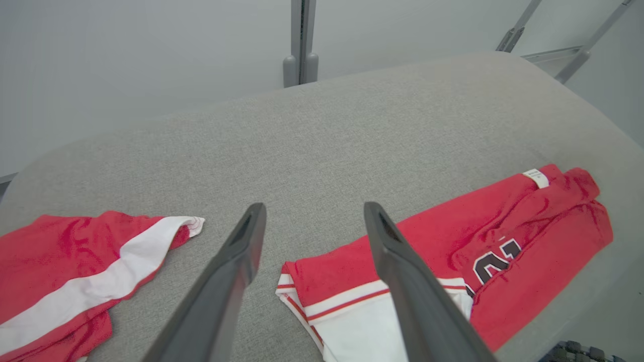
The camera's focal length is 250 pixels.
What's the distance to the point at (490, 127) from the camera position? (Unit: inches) Along the camera's viewing axis, the point at (490, 127) is 15.8 inches out.
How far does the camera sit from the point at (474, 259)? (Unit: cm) The depth of the point at (474, 259) is 28.1 centimetres.
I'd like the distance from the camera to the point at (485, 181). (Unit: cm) From the lens, the point at (485, 181) is about 33.8 centimetres away.
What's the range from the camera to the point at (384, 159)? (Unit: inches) From the lens, the point at (384, 159) is about 13.5 inches away.
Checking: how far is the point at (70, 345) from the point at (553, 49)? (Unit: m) The segment joining the point at (70, 345) and the point at (553, 49) has a length of 2.035 metres.
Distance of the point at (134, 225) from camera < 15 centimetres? no
